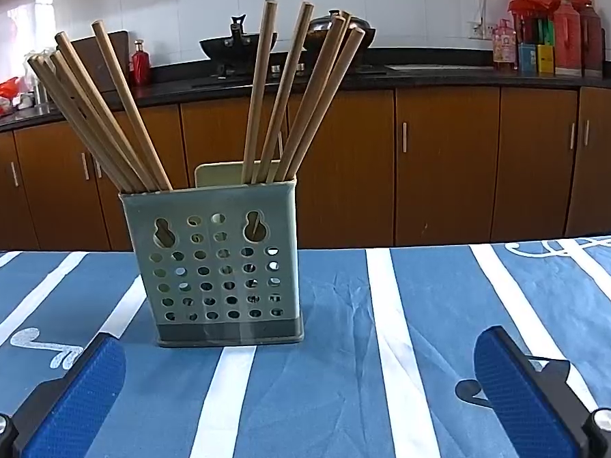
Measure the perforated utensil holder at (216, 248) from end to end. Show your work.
Physical size ≈ 15.4 cm
Edges: (207, 164), (216, 345)
Apparent size = sqrt((216 - 207)^2 + (345 - 164)^2) = 181 px
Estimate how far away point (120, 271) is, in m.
0.473
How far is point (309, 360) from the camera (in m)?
0.324
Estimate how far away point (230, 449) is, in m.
0.240
